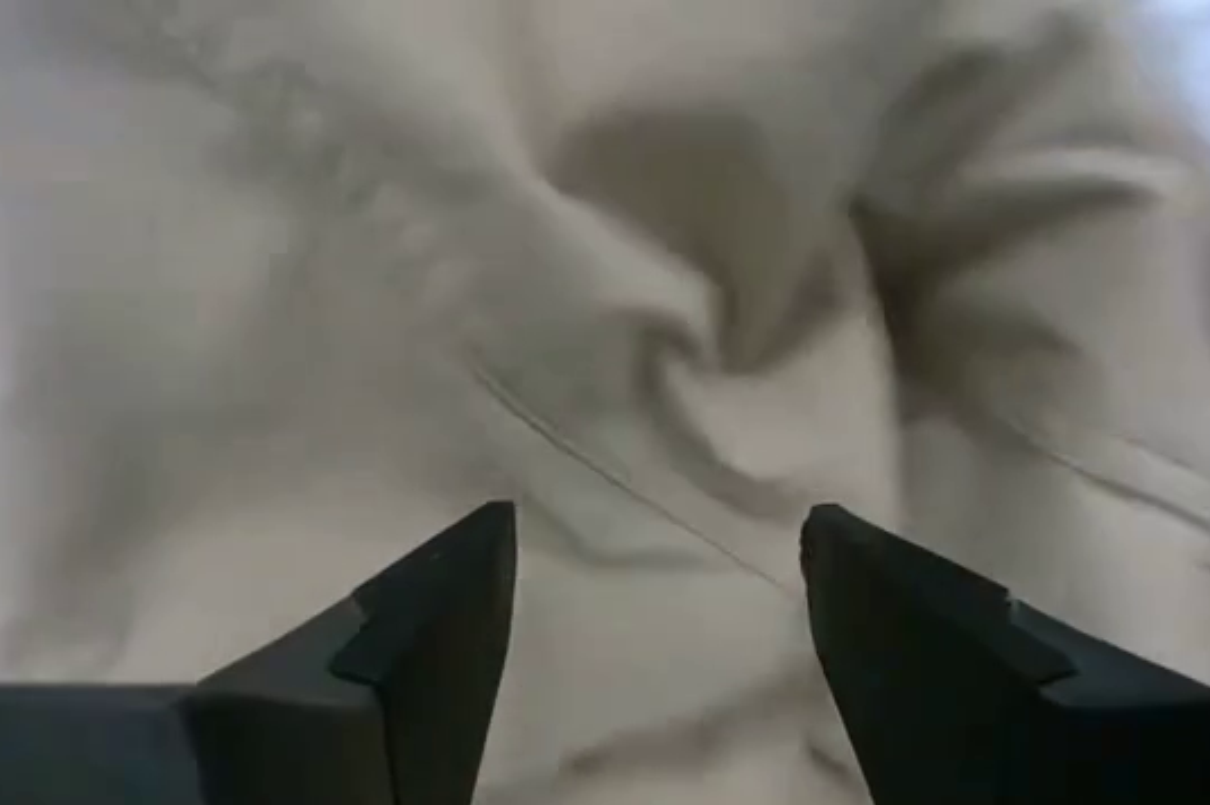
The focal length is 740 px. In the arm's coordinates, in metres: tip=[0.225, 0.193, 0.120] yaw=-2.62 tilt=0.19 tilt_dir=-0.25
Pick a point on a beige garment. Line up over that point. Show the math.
Beige garment: pixel (663, 340)
Spot straight below the gripper: (687, 386)
Error right in the picture ≈ -0.008 m
Error up in the picture ≈ 0.015 m
Picture right, in the arm's axes = (cos(yaw), sin(yaw)) = (cos(-2.62), sin(-2.62)) = (-0.867, -0.498)
Picture up, in the arm's axes = (-sin(yaw), cos(yaw)) = (0.498, -0.867)
Move = error right · picture right + error up · picture up = -0.008 · (-0.867, -0.498) + 0.015 · (0.498, -0.867) = (0.014, -0.009) m
Goal = tip + move = (0.225, 0.193) + (0.014, -0.009) = (0.239, 0.184) m
Distance to move = √(0.014² + (-0.009)²) = 0.017 m
Lined up before moving (within 0.02 m)? 0.017 < 0.02, so yes
